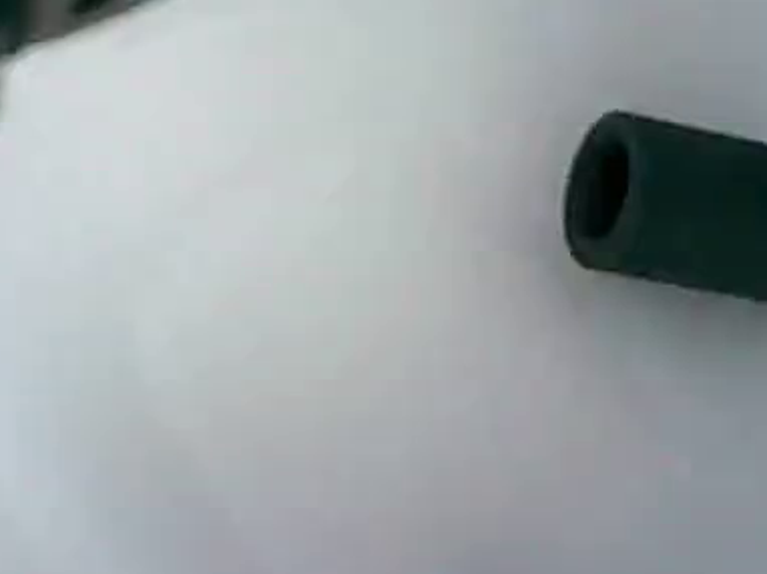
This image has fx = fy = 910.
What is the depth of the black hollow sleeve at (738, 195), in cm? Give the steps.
True span ≈ 1.8 cm
Endpoints: (720, 291), (749, 142)
Span in the image = √((749 − 720)² + (291 − 142)²) = 152 px
Distance from the camera = focal length × true span ÷ span in the image = 910 × 1.8 ÷ 152 = 10.8 cm
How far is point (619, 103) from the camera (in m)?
0.13
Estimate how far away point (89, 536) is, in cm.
9.6
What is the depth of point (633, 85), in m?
0.13
